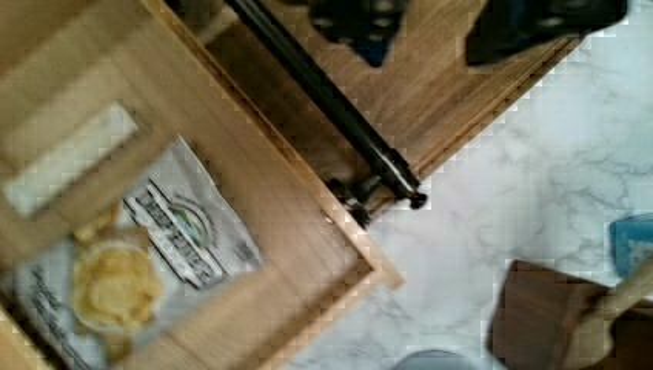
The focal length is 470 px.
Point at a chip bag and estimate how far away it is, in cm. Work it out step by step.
Location: (145, 255)
Endpoints: (94, 218), (176, 321)
Span in the image = √((176 - 94)² + (321 - 218)²) = 132 px
Real span ≈ 10.4 cm
Depth = focal length × real span / span in the image = 470 × 10.4 / 132 = 37.0 cm
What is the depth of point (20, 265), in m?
0.377
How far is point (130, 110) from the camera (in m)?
0.411
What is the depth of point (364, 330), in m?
0.438
